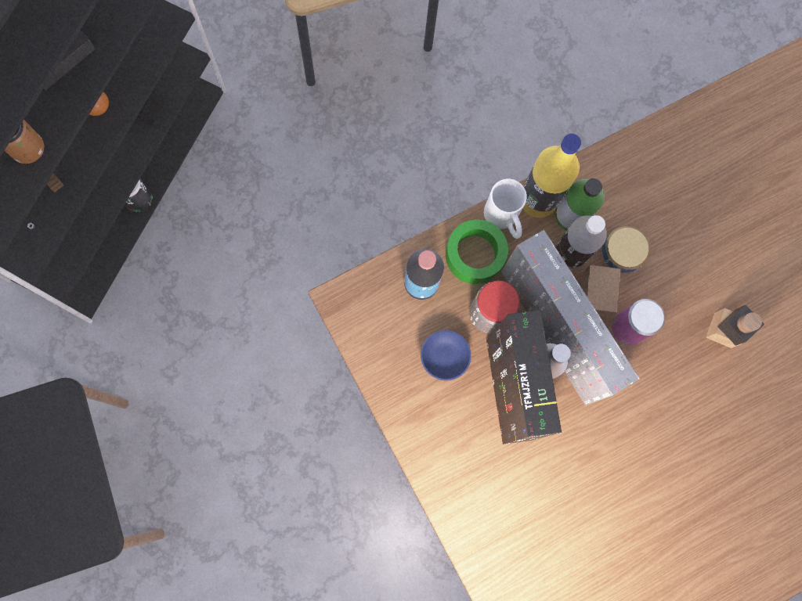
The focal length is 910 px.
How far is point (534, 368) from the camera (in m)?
1.422
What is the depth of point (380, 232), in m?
2.706
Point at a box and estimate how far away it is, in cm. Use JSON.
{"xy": [601, 289], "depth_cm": 167.1}
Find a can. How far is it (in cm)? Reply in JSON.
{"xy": [626, 249], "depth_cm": 171.6}
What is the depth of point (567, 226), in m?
1.732
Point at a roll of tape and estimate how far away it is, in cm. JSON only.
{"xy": [488, 235], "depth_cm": 171.5}
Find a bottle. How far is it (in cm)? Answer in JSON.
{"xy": [582, 240], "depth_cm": 159.1}
